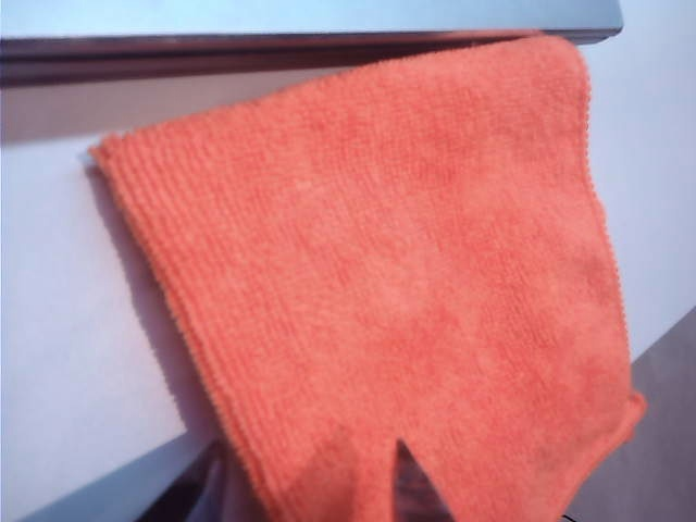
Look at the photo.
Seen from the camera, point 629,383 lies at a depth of 18.8 centimeters.
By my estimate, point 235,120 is 11.3 centimeters from the camera.
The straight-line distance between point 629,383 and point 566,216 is 6.9 centimeters.
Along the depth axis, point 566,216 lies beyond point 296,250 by 5.9 centimeters.
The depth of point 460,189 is 15.4 centimeters.
